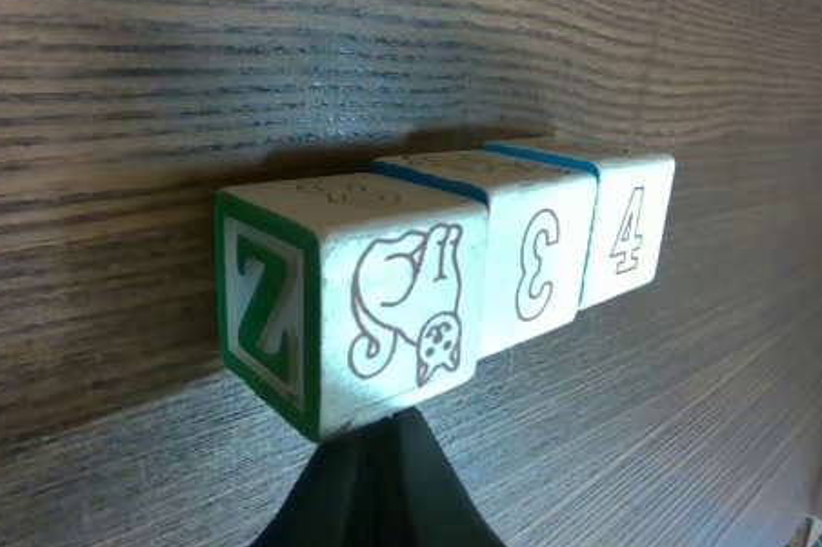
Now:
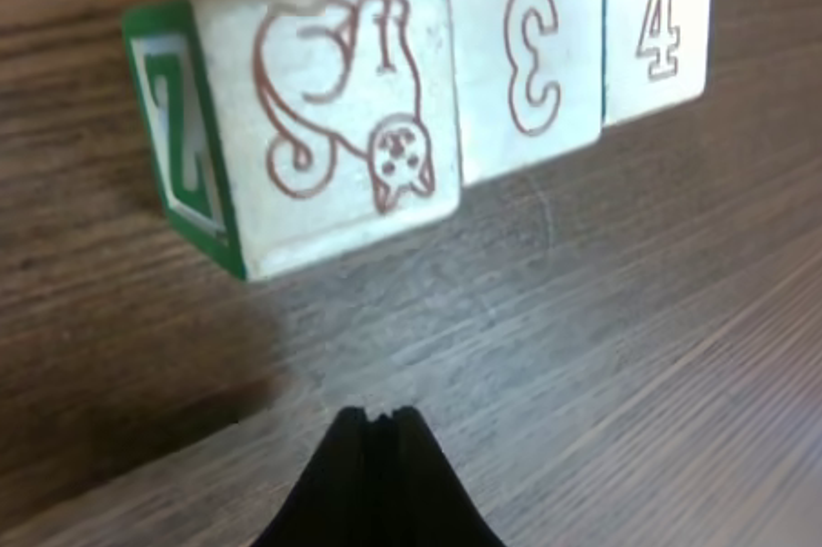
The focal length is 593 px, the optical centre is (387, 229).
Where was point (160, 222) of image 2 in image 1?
[210, 352]
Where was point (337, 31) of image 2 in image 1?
[411, 254]
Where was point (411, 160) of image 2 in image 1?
[446, 345]
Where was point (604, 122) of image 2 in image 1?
[579, 307]
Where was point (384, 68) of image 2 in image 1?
[439, 278]
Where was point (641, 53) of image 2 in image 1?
[613, 255]
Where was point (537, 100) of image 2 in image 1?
[535, 295]
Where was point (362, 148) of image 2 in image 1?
[414, 338]
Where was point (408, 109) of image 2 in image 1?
[450, 307]
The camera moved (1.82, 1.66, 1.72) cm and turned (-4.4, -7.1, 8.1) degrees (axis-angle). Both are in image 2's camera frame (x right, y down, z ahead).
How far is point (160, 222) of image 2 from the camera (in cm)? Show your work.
In image 1: (210, 352)
Lens distortion: small
With the camera's turn undone = (210, 352) rotated by (4.4, 7.1, -8.1) degrees = (304, 320)
Disparity in x = 304 − 160 = 144 px
Pixels from centre = 304 − 387 = -83 px
Depth = (focal length × move right − pixels from centre × move ahead) / disparity = (593 × 1.82 − (-83) × 1.72) / 144 = (1079.26 − (-142.76)) / 144 = 1222.02 / 144 = 8.5 cm
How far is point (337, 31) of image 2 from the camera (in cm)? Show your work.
In image 1: (411, 254)
Lens distortion: small
With the camera's turn undone = (411, 254) rotated by (4.4, 7.1, -8.1) degrees = (485, 200)
Disparity in y = 200 − 31 = 169 px
Pixels from centre = 200 − 229 = -29 px
Depth = (focal length × move down − pixels from centre × move ahead) / disparity = (593 × 1.66 − (-29) × 1.72) / 169 = (984.38 − (-49.88)) / 169 = 1034.26 / 169 = 6.1 cm
